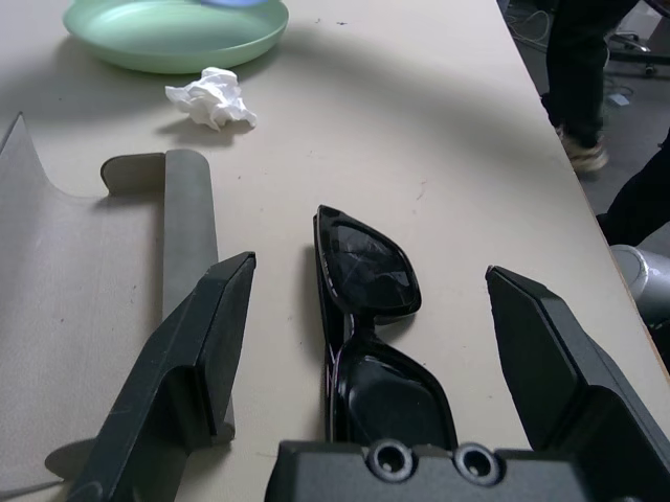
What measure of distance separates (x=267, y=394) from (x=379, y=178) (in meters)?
0.158

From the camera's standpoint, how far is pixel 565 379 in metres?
0.083

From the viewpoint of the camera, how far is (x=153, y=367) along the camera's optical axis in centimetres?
7.8

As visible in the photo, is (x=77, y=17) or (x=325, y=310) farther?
(x=77, y=17)

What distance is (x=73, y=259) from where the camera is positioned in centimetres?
20.4

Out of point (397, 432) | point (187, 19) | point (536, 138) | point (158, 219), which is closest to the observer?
point (397, 432)

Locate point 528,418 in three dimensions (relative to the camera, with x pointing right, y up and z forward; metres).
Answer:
(0.046, -0.039, 0.097)

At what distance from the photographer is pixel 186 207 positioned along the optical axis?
0.199 meters

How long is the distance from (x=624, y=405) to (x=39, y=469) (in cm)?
17.6

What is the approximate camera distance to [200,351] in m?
0.082

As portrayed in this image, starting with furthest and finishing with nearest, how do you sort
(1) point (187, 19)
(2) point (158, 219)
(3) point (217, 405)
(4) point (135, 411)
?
(1) point (187, 19) > (2) point (158, 219) > (3) point (217, 405) > (4) point (135, 411)

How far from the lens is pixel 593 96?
54.61 inches

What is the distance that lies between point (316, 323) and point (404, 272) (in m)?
0.050

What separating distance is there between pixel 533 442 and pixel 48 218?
236 millimetres

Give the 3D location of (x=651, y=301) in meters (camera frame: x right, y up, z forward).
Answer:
(0.296, -0.045, 0.382)

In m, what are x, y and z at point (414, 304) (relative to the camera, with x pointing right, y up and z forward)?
(0.037, -0.024, 0.193)

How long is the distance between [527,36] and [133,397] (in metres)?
2.797

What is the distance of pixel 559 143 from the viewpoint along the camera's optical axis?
313 mm

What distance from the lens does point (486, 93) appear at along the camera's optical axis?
359 mm

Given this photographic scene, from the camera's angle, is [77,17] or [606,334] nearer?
[606,334]

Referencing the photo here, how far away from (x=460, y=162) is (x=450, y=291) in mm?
117

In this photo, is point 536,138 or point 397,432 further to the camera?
point 536,138

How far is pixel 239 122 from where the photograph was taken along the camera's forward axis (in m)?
0.301
